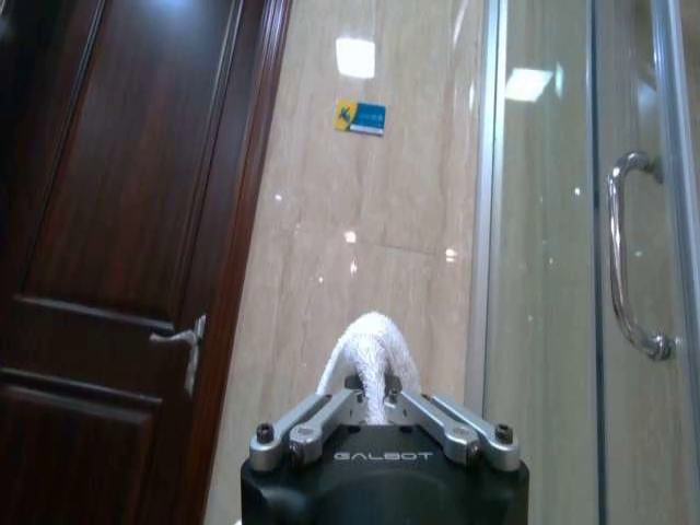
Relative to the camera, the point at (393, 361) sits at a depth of 210 mm.
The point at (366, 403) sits 181 mm from the camera.
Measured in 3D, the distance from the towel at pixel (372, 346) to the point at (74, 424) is 960 mm.
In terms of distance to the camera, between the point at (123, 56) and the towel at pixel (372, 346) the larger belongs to the point at (123, 56).
